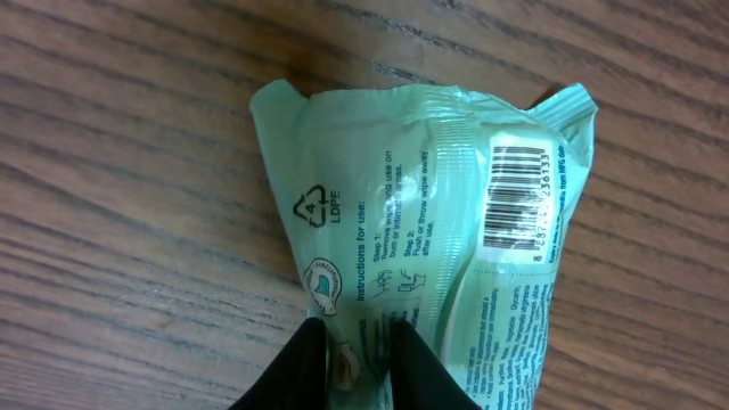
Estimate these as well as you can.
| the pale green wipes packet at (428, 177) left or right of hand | Right |
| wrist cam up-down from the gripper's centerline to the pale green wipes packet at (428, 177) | 4.2 centimetres up |
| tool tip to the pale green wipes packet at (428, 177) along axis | 0.5 centimetres |
